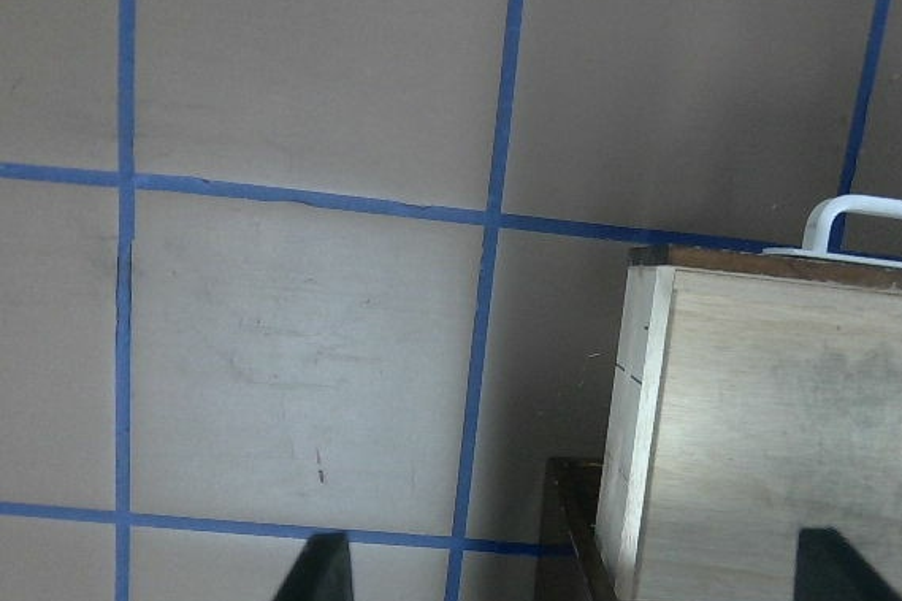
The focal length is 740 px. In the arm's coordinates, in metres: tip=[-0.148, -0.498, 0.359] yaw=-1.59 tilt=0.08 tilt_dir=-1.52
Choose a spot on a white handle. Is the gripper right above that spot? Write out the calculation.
White handle: pixel (850, 203)
Spot straight below the gripper: (505, 309)
Offset right in the image ≈ 0.163 m
Offset up in the image ≈ 0.069 m
Image right, in the arm's axes = (cos(yaw), sin(yaw)) = (cos(-1.59), sin(-1.59)) = (-0.019, -1.000)
Image up, in the arm's axes = (-sin(yaw), cos(yaw)) = (1.000, -0.019)
Move = offset right × image right + offset up × image up = 0.163 × (-0.019, -1.000) + 0.069 × (1.000, -0.019) = (0.066, -0.164) m
Target = tip + move = (-0.148, -0.498) + (0.066, -0.164) = (-0.082, -0.662) m
Length of the move = √(0.066² + (-0.164)²) = 0.177 m
Lined up (within 0.02 m)? 0.177 ≥ 0.02, so no
